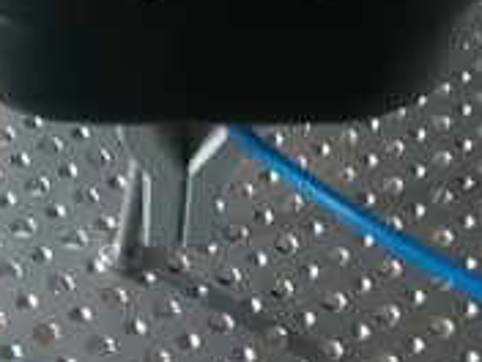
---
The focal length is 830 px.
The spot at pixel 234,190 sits 34.0cm from the camera.
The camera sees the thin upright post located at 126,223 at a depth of 29.0cm.
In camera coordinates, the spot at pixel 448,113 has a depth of 38.5cm.
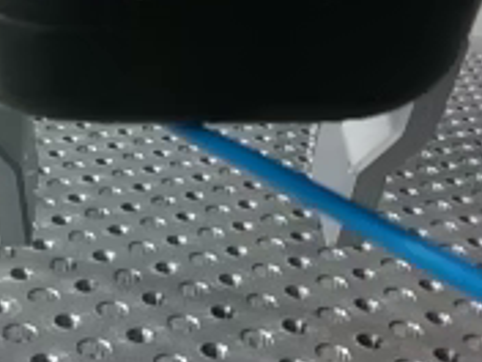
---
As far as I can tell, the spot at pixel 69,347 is 20.8cm from the camera.
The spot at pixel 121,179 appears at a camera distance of 31.5cm.
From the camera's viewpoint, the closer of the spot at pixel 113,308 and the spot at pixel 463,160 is the spot at pixel 113,308.
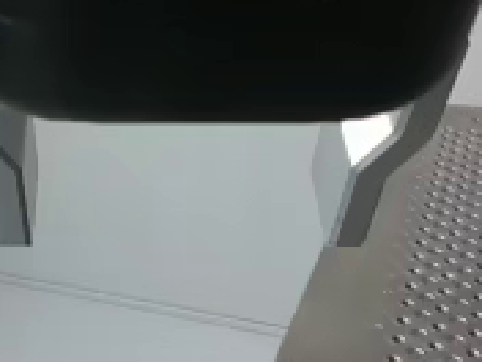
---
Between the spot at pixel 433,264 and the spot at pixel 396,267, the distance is 2.6cm.
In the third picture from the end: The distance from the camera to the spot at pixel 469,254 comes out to 34.5cm.
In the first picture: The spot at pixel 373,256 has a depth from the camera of 33.4cm.
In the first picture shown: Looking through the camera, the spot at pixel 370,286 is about 32.6cm away.
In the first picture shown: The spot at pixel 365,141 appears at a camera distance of 36.6cm.
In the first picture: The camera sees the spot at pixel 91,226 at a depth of 31.5cm.
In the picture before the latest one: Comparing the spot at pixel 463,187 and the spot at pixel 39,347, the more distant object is the spot at pixel 463,187.
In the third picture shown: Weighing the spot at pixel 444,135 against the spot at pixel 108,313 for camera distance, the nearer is the spot at pixel 444,135.
